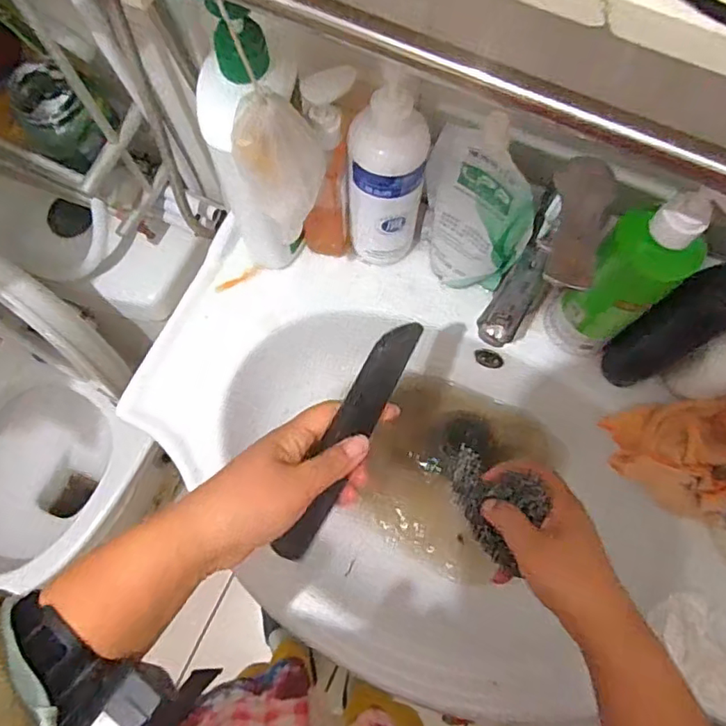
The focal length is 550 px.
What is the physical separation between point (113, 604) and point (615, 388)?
463mm

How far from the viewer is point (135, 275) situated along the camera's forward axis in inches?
31.79

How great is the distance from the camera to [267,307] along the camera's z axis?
56.2 cm

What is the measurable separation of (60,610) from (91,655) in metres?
0.029

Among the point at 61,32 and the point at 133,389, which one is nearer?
the point at 133,389

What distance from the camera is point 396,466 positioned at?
633 millimetres

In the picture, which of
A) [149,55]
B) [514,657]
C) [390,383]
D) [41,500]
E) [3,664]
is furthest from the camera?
[41,500]

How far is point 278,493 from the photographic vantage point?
33.3cm

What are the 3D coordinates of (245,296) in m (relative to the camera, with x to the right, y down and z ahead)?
(-0.119, -0.068, 0.564)

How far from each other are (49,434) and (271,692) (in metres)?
0.930

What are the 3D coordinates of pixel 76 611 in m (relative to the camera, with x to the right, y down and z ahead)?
(-0.151, 0.131, 0.293)

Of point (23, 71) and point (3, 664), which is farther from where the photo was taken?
point (23, 71)

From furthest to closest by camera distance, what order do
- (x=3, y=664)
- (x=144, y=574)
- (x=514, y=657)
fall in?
(x=514, y=657)
(x=144, y=574)
(x=3, y=664)

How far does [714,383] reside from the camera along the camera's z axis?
48.7 cm

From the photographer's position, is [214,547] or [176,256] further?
[176,256]

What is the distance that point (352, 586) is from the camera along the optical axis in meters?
0.535

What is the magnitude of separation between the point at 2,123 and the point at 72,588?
0.608 m

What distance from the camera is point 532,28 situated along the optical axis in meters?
0.406

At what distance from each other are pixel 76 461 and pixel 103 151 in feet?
2.674

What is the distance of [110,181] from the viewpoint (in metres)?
0.665

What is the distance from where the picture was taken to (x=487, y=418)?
62.3cm

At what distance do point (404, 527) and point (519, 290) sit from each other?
0.295 meters

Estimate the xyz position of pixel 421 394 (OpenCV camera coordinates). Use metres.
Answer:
(0.068, 0.036, 0.638)
